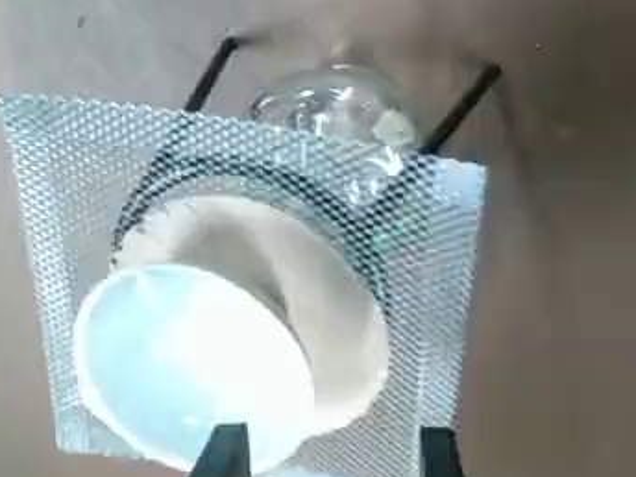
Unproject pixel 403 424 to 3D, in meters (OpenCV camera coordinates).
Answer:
(0.025, 0.054, 0.208)

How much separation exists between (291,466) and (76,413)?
7.1 cm

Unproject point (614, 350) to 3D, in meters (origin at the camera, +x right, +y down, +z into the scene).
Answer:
(0.139, 0.052, 0.326)

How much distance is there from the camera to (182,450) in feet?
0.670

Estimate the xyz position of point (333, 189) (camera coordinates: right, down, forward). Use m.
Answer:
(0.004, -0.012, 0.177)

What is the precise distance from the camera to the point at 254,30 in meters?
0.297

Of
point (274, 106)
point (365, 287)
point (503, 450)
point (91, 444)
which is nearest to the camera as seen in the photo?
point (365, 287)

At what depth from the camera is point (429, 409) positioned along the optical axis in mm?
202

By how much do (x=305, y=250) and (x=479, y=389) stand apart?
0.676 ft

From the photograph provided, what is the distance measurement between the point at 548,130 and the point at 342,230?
0.140 m

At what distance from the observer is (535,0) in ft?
0.851

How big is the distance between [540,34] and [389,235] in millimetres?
135

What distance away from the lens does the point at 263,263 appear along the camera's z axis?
0.620 feet

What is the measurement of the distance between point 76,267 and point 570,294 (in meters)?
0.212

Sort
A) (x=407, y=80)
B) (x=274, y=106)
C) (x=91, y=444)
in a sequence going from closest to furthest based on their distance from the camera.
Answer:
(x=91, y=444) → (x=274, y=106) → (x=407, y=80)

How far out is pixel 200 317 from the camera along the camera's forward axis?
18.6 cm

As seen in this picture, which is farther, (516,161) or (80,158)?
(516,161)

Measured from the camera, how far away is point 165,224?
0.643 feet

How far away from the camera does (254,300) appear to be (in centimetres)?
17.9

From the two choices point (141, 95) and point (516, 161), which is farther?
point (141, 95)

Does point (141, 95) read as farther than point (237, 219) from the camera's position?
Yes

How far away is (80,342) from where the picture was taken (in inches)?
7.70

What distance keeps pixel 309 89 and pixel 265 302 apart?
4.61 inches
